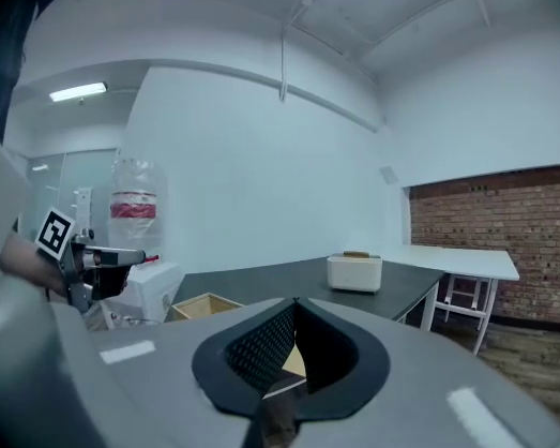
Relative to the camera, the spot at pixel (391, 254) sits at a depth of 41.4 inches.
Relative to the camera, the spot at pixel (406, 209) sits at a depth of 59.1 inches.
Relative to the camera, the spot at pixel (362, 110) sits at a depth of 55.3 inches.
